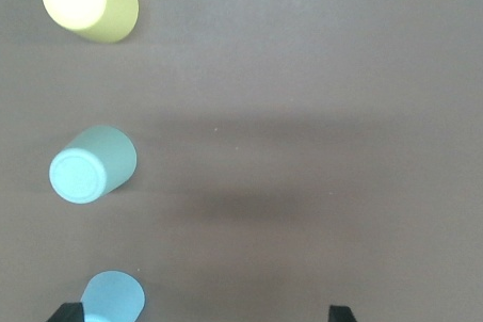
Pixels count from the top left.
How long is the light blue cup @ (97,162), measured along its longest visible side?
100 millimeters.
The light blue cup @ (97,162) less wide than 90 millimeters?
Yes.
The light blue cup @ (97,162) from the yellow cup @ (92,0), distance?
146 millimeters.
